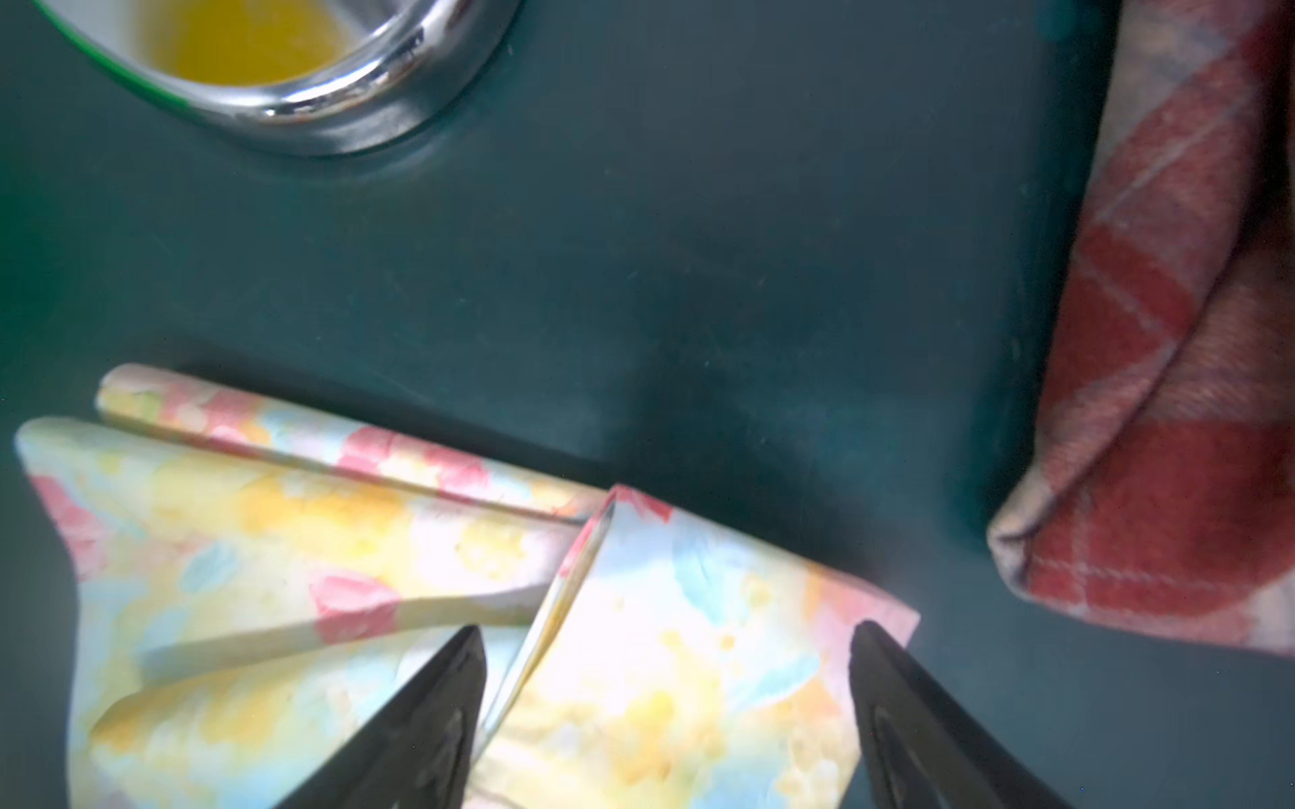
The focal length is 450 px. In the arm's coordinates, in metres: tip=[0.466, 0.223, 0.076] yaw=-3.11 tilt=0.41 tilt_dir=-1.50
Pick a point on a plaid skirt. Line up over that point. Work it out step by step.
Plaid skirt: pixel (1176, 420)
Where the gripper would land: (655, 580)
Offset right in the picture ≈ 0.128 m
Offset up in the picture ≈ 0.046 m
Picture right, in the arm's axes = (cos(yaw), sin(yaw)) = (cos(-3.11), sin(-3.11)) = (-1.000, -0.032)
Picture up, in the arm's axes = (-sin(yaw), cos(yaw)) = (0.032, -1.000)
Move = offset right × picture right + offset up × picture up = 0.128 × (-1.000, -0.032) + 0.046 × (0.032, -1.000) = (-0.127, -0.050) m
Target = tip + move = (0.466, 0.223) + (-0.127, -0.050) = (0.339, 0.173) m
Length of the move = √((-0.127)² + (-0.050)²) = 0.136 m
Lined up to begin with (within 0.02 m)? 0.136 ≥ 0.02, so no
